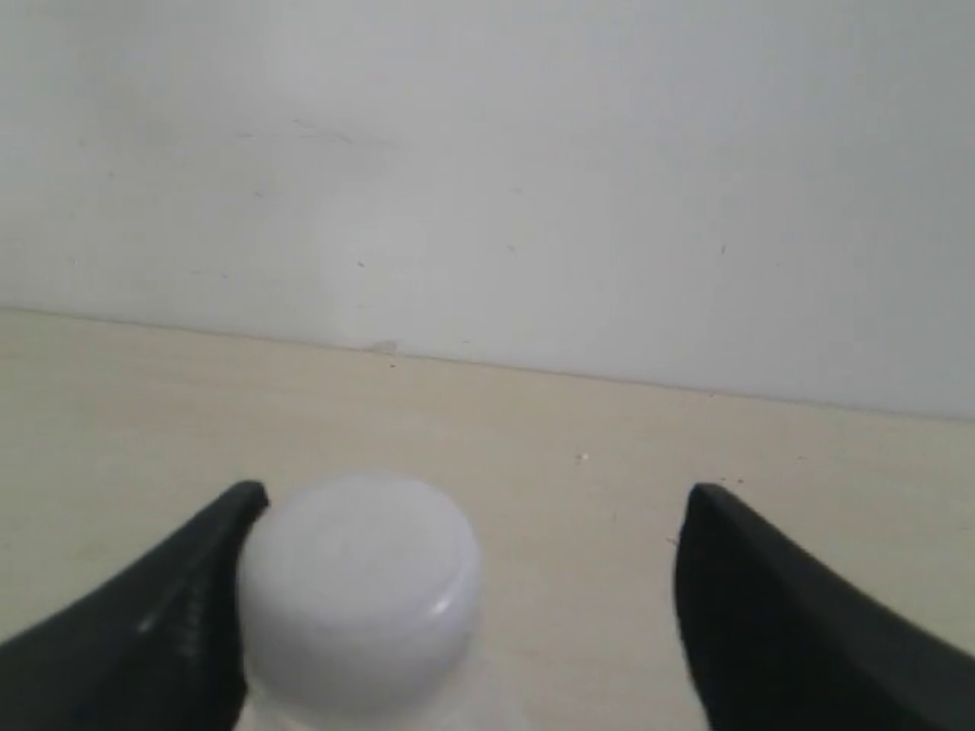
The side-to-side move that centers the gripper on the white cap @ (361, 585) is 0.6 in to the left.
